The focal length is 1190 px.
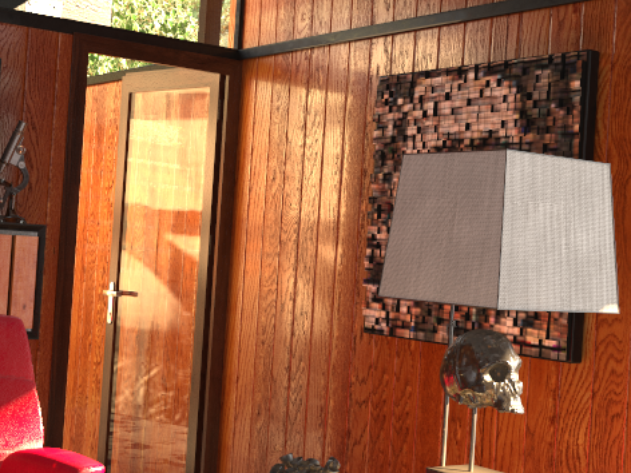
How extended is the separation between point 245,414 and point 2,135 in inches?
56.0

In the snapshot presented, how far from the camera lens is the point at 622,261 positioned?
323 centimetres

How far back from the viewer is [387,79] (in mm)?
3970

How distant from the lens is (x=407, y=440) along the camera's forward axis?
3881 mm

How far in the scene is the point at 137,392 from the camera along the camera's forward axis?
5102 millimetres

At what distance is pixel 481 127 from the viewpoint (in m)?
3.60

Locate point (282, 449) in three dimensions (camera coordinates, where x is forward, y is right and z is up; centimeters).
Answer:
(443, -12, -80)

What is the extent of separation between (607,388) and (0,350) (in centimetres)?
162

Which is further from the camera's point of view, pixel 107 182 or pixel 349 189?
pixel 107 182

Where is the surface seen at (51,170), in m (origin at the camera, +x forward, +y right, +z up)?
(4.34, -0.97, 0.24)

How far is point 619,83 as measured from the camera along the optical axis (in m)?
3.27

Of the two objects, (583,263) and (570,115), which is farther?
(570,115)

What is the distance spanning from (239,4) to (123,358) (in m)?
1.61

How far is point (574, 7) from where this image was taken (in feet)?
11.2

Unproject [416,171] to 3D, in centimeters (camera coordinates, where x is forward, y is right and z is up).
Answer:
(222, 19, 12)

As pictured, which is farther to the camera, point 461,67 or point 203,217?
point 203,217

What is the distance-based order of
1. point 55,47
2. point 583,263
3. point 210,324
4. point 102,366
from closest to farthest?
point 583,263, point 55,47, point 210,324, point 102,366

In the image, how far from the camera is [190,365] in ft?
16.0

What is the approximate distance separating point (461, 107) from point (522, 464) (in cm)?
109

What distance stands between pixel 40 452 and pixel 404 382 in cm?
144

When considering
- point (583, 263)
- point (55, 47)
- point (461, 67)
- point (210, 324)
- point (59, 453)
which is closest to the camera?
point (583, 263)

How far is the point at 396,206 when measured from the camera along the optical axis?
2.25 meters

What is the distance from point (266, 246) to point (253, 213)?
0.55 feet
